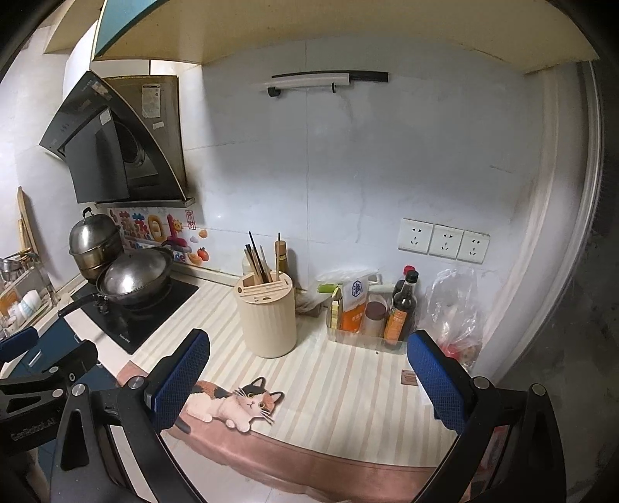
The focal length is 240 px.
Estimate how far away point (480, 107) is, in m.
0.366
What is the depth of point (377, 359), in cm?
60.6
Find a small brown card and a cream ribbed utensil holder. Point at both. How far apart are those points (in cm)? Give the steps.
Small brown card: at (409, 378), depth ≈ 54.4 cm
Cream ribbed utensil holder: at (265, 306), depth ≈ 51.9 cm
Difference in the image plane ≈ 42.4 cm
Depth difference = 54.4 − 51.9 = 2.5 cm
Straight-line distance = √(difference in the image plane² + depth difference²) = √(42.4² + 2.5²) = 42.5 cm
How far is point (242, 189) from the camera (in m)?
0.684
